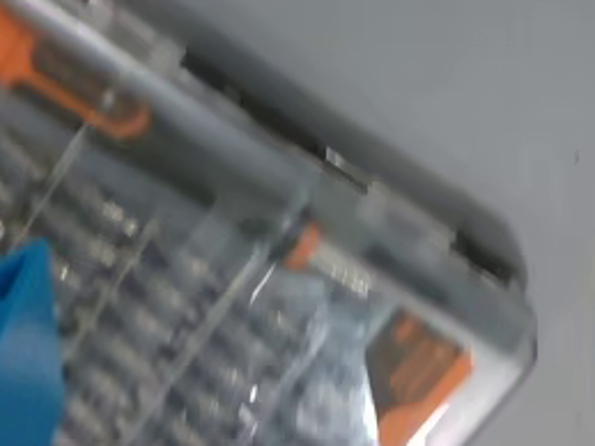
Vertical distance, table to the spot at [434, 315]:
2 cm.
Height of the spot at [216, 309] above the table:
2 cm.
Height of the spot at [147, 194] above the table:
2 cm.
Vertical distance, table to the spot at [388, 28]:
0 cm.
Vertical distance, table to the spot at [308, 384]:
2 cm.
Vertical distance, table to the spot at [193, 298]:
2 cm.
